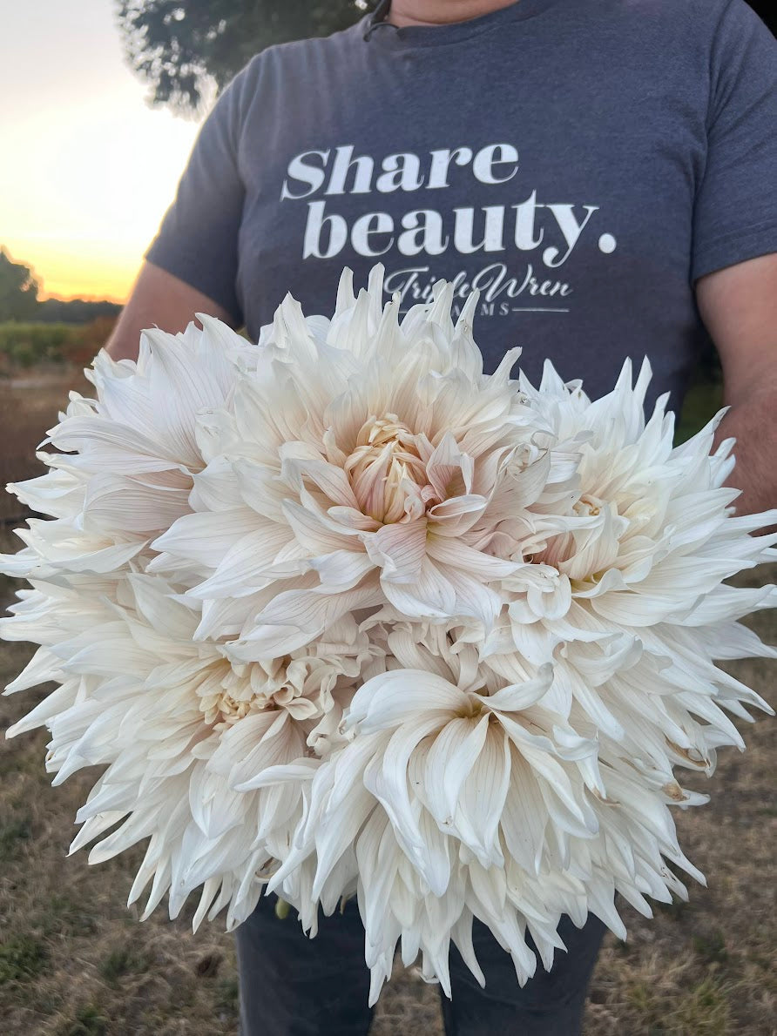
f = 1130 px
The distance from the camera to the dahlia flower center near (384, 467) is 57 centimetres.
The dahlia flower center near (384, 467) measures 6 centimetres across.
